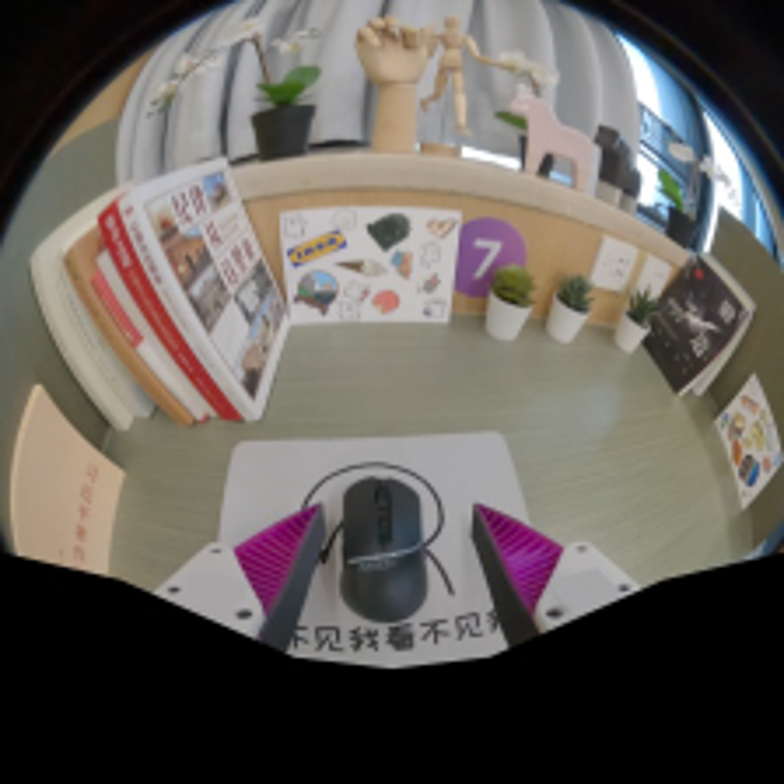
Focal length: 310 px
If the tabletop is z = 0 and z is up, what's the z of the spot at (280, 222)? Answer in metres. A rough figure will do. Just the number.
0.14
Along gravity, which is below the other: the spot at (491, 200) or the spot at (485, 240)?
spot at (485, 240)
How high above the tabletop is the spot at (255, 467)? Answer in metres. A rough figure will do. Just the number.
0.00
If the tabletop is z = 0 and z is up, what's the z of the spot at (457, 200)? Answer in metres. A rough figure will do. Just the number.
0.16
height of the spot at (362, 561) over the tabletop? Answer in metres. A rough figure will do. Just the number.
0.04
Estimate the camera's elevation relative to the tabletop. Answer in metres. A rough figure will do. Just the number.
0.24
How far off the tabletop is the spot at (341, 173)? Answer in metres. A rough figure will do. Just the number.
0.19
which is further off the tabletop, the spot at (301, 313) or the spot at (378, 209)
spot at (378, 209)
